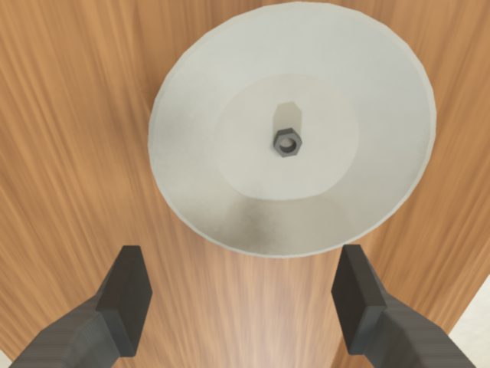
the plate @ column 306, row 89 offset from the jaw tips along pointing direction	0.11 m.
side offset from the fingertips to the plate	Right: 0.04 m.
lateral gap from the fingertips to the nut	Right: 0.03 m.
depth to the nut	0.20 m.
